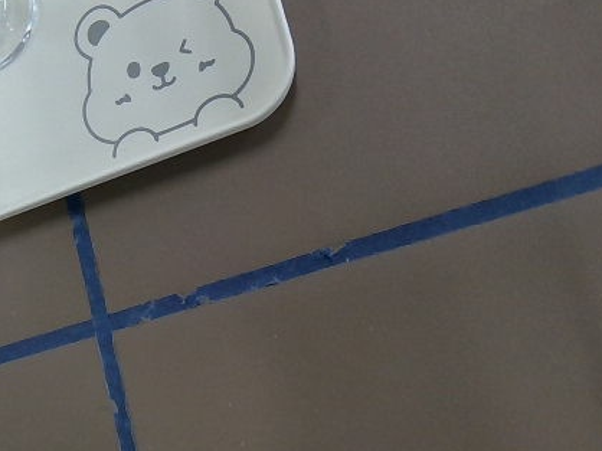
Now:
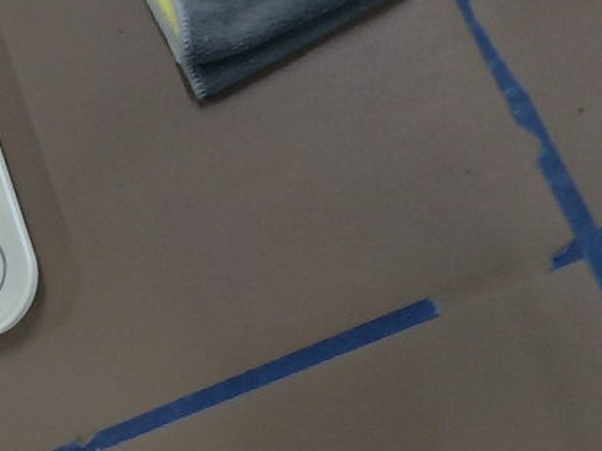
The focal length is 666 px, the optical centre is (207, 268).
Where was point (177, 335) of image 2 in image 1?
[456, 139]
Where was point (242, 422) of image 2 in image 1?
[529, 238]
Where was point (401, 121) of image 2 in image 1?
out of view
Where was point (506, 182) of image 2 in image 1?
out of view
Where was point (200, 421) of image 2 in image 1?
[476, 234]
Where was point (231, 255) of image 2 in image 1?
[533, 53]
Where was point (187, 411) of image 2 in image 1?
[461, 223]
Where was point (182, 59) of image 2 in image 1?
out of view
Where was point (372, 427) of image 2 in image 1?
out of view
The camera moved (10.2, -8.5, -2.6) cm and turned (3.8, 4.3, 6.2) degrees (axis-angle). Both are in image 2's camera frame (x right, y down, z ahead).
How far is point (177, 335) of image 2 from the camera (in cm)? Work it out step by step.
Same point in image 1: (456, 139)
Lens distortion: small
With the camera's turn undone = (456, 139) rotated by (-3.8, -4.3, -6.2) degrees = (386, 164)
Disparity in x = 386 - 177 = 209 px
Pixels from centre = 386 - 207 = 179 px
Depth = (focal length * move right - pixels from centre * move ahead) / disparity = (666 * 10.2 - 179 * (-2.6)) / 209 = (6793.2 - (-465.4)) / 209 = 7258.6 / 209 = 34.7 cm
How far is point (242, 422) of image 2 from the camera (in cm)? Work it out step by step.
Same point in image 1: (529, 238)
Lens distortion: small
With the camera's turn undone = (529, 238) rotated by (-3.8, -4.3, -6.2) degrees = (466, 252)
Disparity in x = 466 - 242 = 224 px
Pixels from centre = 466 - 207 = 259 px
Depth = (focal length * move right - pixels from centre * move ahead) / disparity = (666 * 10.2 - 259 * (-2.6)) / 224 = (6793.2 - (-673.4)) / 224 = 7466.6 / 224 = 33.3 cm
